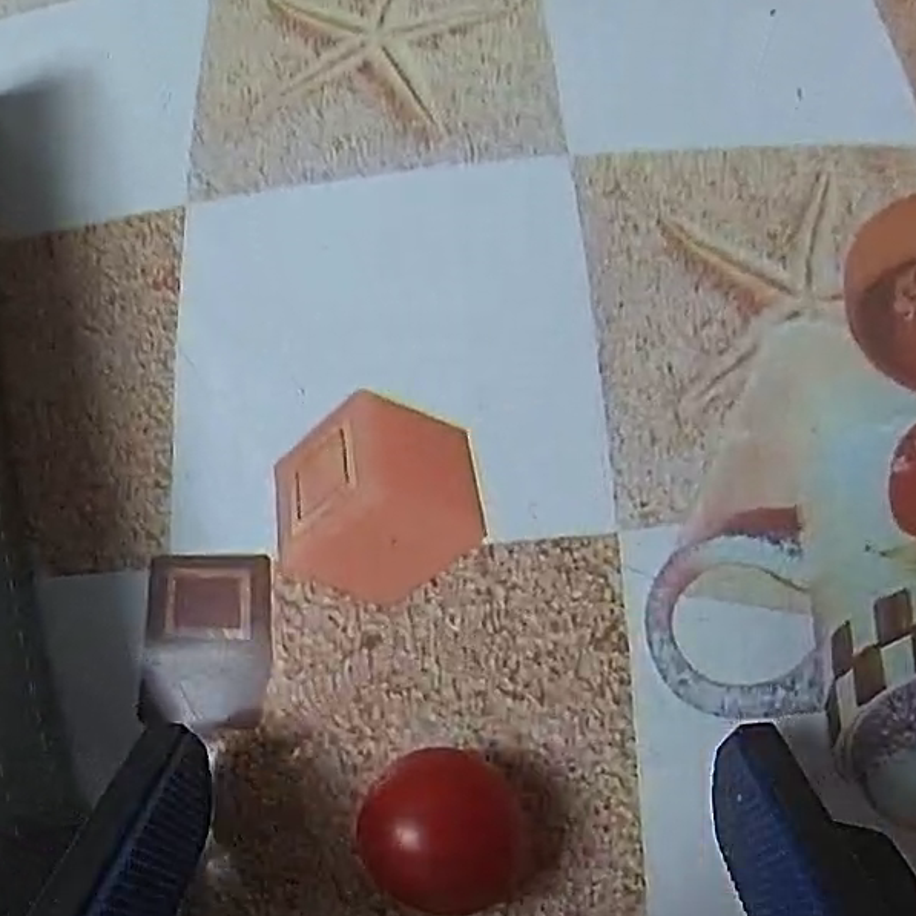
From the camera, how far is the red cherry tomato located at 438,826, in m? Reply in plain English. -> From the viewpoint of this photo, the red cherry tomato located at 438,826 is 0.106 meters away.
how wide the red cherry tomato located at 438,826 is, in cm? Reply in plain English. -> The width of the red cherry tomato located at 438,826 is 2.1 centimeters.
